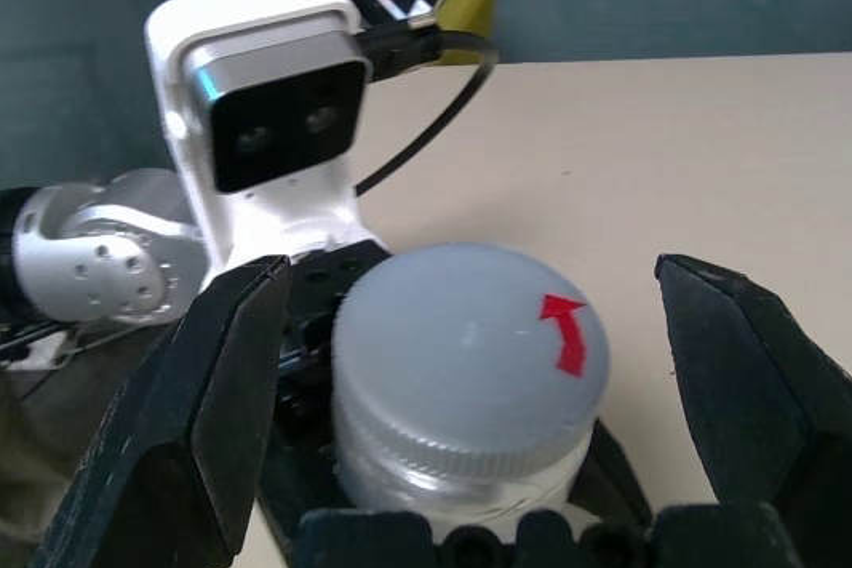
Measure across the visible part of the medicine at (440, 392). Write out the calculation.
True size ≈ 4.9 cm
Endpoints: (334, 392), (601, 392)
Size in the image = 601 − 334 = 267 px
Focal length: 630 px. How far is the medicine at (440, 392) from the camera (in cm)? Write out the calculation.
Depth = focal length × true size / size in the image = 630 × 4.9 / 267 = 11.6 cm
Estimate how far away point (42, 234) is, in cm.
23.0
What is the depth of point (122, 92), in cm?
101.6
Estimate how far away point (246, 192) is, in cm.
18.1
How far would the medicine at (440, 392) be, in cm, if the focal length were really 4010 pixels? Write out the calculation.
Depth = focal length × true size / size in the image = 4010 × 4.9 / 267 = 73.6 cm
